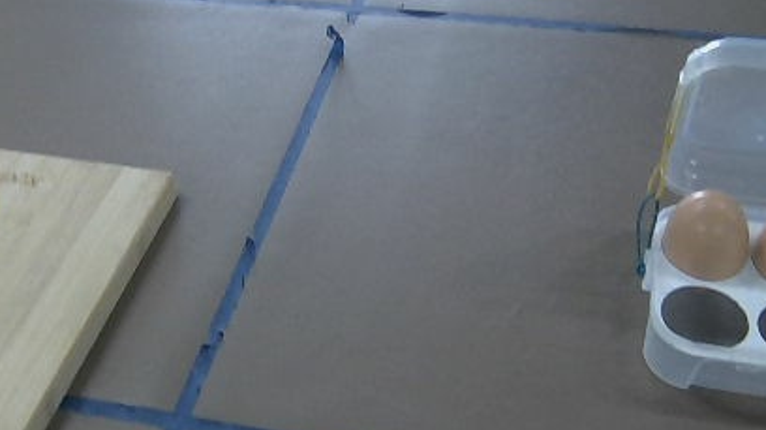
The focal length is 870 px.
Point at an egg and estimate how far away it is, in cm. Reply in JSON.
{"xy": [706, 239], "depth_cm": 43.6}
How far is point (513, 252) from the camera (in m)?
0.513
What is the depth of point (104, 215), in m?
0.531
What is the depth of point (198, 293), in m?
0.508
